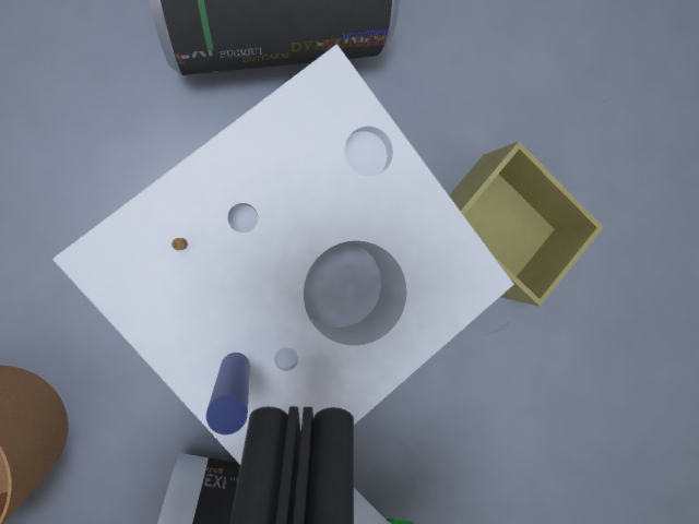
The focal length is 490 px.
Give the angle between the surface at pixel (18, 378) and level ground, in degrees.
88
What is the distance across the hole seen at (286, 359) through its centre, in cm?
1
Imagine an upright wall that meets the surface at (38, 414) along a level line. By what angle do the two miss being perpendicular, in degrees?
89
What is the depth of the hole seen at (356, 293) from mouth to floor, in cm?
5
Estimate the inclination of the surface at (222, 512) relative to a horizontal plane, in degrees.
39
